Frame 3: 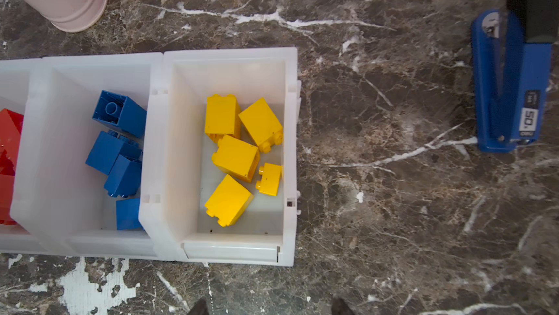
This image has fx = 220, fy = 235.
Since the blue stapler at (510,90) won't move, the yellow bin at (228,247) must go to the right in the image to meet it.
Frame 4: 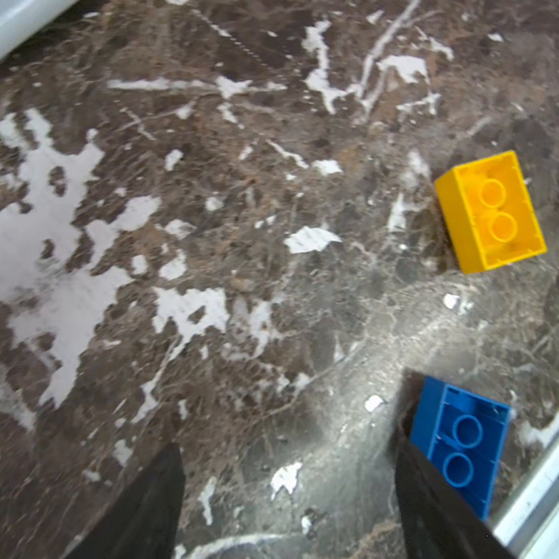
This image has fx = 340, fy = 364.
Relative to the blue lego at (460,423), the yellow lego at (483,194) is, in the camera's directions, 1.5cm to the right, 10.1cm up and 0.7cm forward.
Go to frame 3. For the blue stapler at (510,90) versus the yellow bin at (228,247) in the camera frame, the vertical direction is up.
